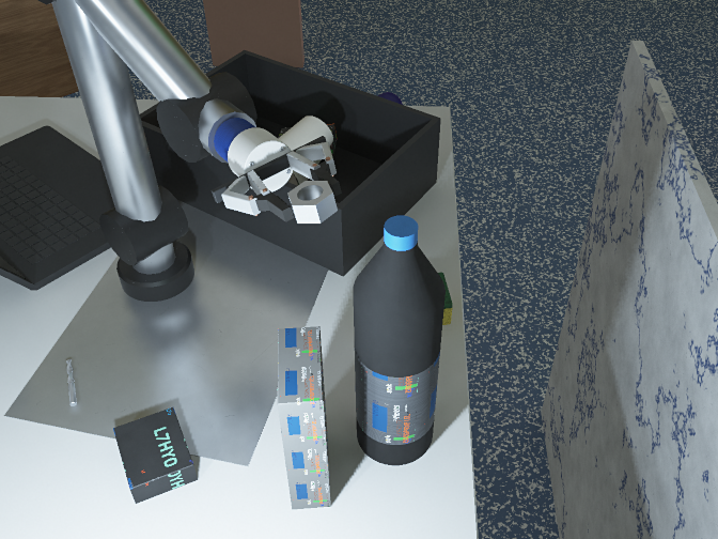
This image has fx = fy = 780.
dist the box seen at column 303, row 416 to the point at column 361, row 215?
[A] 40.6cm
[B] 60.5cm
A
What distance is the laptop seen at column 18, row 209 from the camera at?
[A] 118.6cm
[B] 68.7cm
A
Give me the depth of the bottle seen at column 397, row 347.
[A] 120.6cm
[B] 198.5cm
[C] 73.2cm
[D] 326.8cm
C
